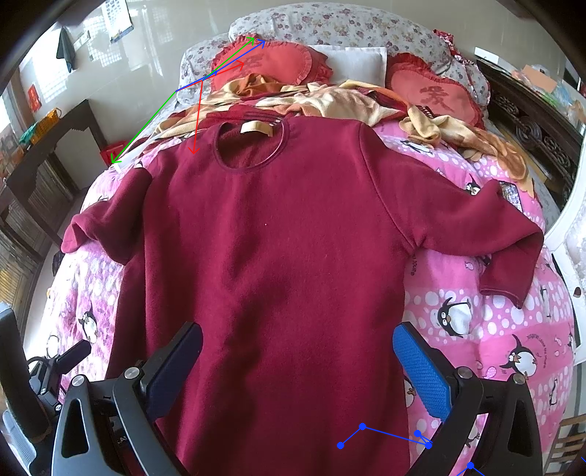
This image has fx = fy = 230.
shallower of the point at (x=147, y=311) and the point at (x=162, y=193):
the point at (x=147, y=311)
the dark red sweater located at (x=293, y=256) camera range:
230 mm
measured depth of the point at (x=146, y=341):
189 mm
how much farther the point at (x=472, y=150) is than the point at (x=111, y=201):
131 mm
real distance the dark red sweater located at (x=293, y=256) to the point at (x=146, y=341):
183 mm
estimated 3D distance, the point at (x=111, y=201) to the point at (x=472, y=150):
699 mm
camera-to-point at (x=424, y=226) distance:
208 mm
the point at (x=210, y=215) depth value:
246 mm
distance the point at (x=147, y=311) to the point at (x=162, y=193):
158 mm
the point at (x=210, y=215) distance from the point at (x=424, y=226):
239 mm
